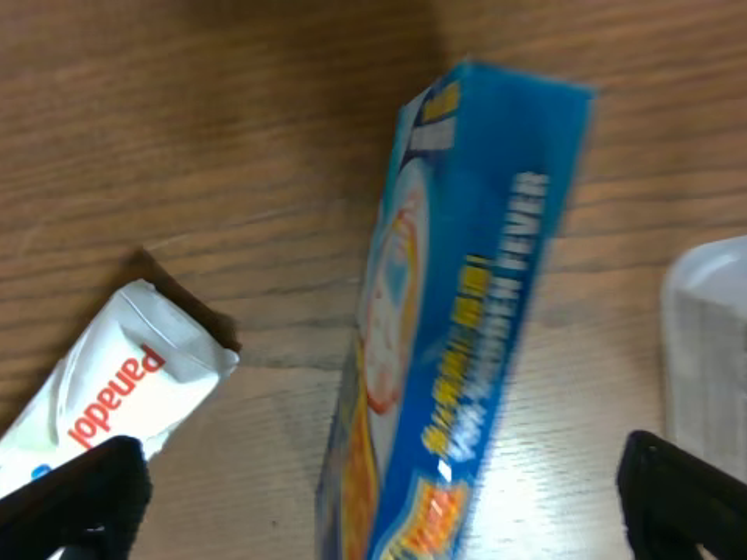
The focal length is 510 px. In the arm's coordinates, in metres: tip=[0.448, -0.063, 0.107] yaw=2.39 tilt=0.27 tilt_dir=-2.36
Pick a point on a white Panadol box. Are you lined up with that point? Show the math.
White Panadol box: pixel (87, 408)
Going straight down, the gripper lands at: (366, 390)
Error right in the picture ≈ -0.100 m
Error up in the picture ≈ -0.029 m
Picture right, in the arm's axes = (cos(yaw), sin(yaw)) = (cos(2.39), sin(2.39)) = (-0.731, 0.683)
Picture up, in the arm's axes = (-sin(yaw), cos(yaw)) = (-0.683, -0.731)
Move = error right · picture right + error up · picture up = -0.100 · (-0.731, 0.683) + (-0.029) · (-0.683, -0.731) = (0.093, -0.047) m
Target = tip + move = (0.448, -0.063) + (0.093, -0.047) = (0.541, -0.110) m
Length of the move = √(0.093² + (-0.047)²) = 0.104 m
Lined up (within 0.02 m)? 0.104 ≥ 0.02, so no
